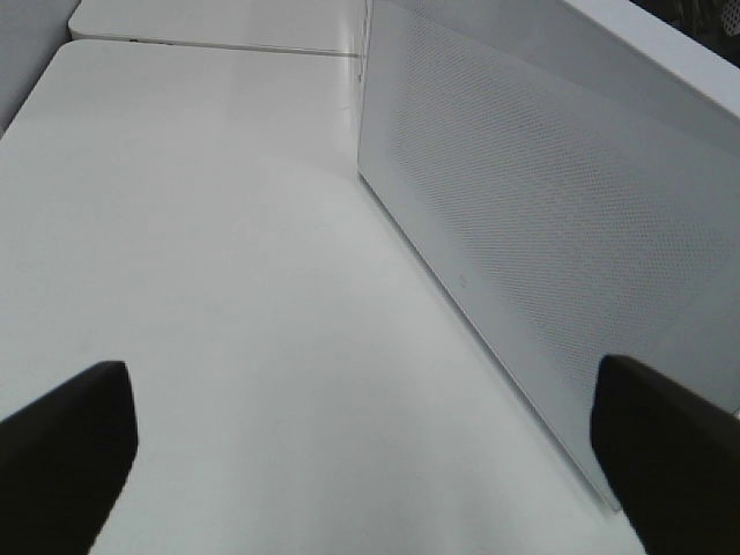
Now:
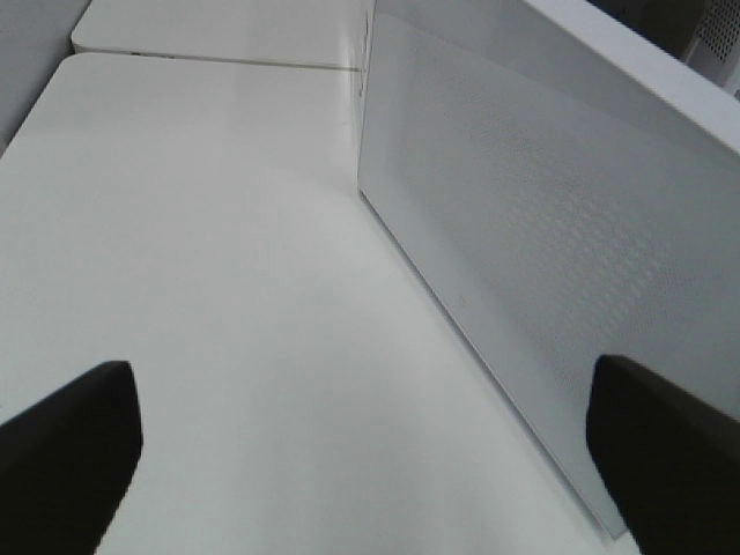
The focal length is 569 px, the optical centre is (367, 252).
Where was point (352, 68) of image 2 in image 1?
[351, 54]
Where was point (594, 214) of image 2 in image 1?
[595, 189]
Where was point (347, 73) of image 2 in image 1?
[346, 59]
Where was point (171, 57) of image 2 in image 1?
[169, 43]
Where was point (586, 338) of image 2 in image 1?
[587, 313]
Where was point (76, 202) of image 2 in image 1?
[78, 188]
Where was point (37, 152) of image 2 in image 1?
[37, 138]
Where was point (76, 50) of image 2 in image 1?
[74, 37]
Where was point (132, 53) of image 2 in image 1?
[130, 40]
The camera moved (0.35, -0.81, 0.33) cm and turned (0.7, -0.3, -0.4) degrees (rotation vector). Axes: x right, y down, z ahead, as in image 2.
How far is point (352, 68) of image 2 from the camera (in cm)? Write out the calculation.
Match in image 1: (351, 54)
Lens distortion: small
Corrected for the turn = (351, 54) rotated by (-0.7, 0.3, 0.4) degrees = (355, 62)
Shift in y = 62 - 68 = -6 px, too small to triangulate
Depth by eye ≈ 67.4 cm
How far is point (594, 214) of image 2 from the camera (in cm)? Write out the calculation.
Match in image 1: (595, 189)
Lens distortion: small
Corrected for the turn = (595, 189) rotated by (-0.7, 0.3, 0.4) degrees = (599, 198)
Shift in y = 198 - 214 = -16 px
Pixels from centre = 198 - 252 = -54 px
Depth = (focal length * move down - pixels from centre * move ahead) / shift = (569 * (-0.81) - (-54) * 0.33) / (-16) = (-460.89 - (-17.82)) / (-16) = -443.07 / (-16) = 27.7 cm
